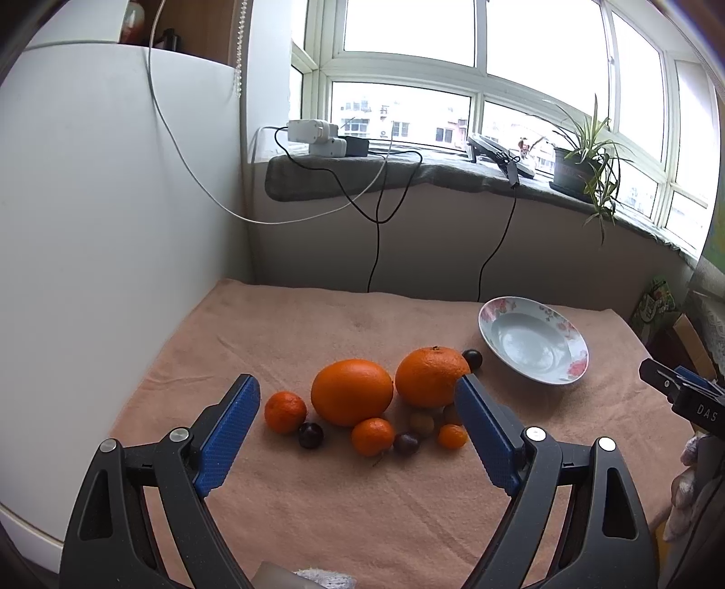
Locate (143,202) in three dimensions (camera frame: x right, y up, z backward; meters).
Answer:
(-0.244, 0.113, -0.234)

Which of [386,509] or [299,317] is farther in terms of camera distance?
[299,317]

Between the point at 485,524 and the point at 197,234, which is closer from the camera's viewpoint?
the point at 485,524

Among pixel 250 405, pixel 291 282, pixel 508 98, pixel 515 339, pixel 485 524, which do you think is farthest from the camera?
pixel 508 98

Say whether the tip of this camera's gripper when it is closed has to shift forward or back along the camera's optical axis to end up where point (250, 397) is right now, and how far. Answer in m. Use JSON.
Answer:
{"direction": "back", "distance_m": 0.028}

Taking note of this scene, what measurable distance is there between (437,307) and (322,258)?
26.2cm

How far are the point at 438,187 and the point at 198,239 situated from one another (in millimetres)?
425

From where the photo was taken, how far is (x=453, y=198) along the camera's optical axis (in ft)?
1.580

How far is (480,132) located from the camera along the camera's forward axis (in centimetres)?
103.6

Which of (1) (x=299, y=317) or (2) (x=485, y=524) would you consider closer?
(2) (x=485, y=524)

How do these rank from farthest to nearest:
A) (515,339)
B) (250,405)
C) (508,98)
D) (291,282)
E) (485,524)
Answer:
(508,98) > (291,282) > (515,339) > (485,524) > (250,405)

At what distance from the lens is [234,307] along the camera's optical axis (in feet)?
1.292

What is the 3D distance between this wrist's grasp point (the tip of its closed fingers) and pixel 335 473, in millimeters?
138

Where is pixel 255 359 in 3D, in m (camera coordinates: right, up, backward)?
(-0.123, -0.070, -0.315)

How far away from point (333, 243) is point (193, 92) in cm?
38.6

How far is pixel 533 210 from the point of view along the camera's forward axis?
478mm

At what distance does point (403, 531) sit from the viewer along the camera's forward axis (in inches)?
6.36

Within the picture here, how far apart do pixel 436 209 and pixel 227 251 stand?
39.9cm

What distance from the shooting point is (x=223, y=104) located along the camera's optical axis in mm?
345

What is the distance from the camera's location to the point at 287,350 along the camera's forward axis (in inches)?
13.09

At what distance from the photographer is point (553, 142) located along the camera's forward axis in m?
0.975

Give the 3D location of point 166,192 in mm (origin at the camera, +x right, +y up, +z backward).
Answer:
(-243, 138, -273)

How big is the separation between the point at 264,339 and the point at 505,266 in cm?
50.2

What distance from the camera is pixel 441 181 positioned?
1.532ft

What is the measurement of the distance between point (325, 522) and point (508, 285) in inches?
22.93

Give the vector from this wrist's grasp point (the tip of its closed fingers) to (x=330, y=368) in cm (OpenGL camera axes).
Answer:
(-2.5, -2.6, -11.8)

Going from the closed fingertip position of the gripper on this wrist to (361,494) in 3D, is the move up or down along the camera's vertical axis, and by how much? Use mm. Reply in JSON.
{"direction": "down", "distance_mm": 125}
